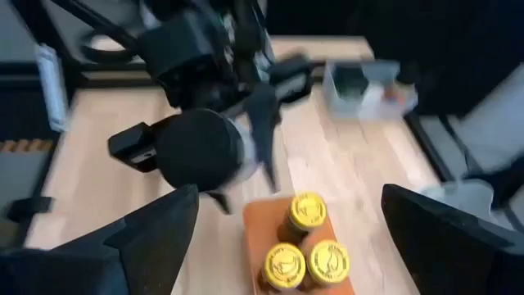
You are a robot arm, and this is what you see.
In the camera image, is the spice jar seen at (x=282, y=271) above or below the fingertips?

Below.

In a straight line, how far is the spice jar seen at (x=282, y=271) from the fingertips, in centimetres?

~22.4 centimetres.

